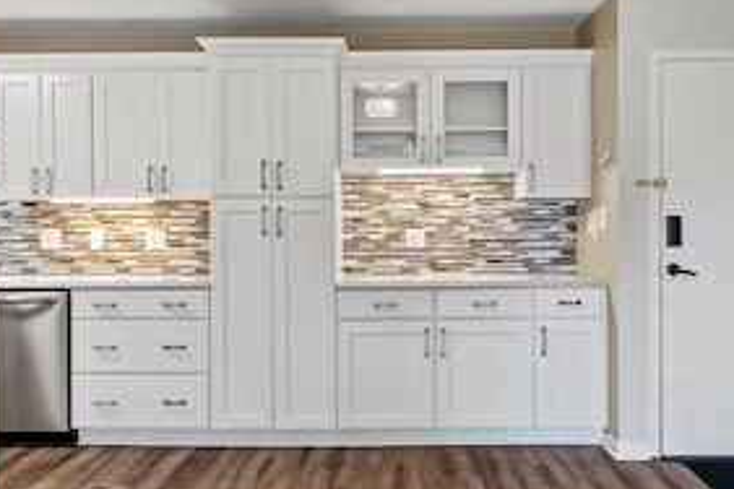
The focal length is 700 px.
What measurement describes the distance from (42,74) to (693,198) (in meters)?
3.77

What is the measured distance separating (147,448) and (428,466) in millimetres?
1600

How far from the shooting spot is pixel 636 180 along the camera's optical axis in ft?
12.0

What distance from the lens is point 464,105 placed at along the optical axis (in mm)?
4191

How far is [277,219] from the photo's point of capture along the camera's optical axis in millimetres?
3925

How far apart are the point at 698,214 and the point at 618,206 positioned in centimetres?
40

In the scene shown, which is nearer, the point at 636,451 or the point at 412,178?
the point at 636,451

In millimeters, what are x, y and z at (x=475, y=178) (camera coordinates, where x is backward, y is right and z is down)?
(-4413, 688, -421)

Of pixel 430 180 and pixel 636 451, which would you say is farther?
pixel 430 180

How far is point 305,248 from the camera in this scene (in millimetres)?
3912

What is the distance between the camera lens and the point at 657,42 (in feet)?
11.8

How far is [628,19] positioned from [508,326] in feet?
5.74

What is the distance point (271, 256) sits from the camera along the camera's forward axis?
3925mm

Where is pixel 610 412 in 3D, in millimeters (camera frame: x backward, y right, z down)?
(-3828, 1337, 917)

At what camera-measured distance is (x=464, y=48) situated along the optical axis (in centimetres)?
438

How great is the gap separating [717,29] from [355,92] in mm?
1982

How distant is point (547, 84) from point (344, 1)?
49.9 inches

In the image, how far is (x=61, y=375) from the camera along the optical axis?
13.2 feet

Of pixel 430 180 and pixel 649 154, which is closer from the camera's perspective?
pixel 649 154

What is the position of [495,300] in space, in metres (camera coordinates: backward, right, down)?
(-3.88, 0.72, 0.31)

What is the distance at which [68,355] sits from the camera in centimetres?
404
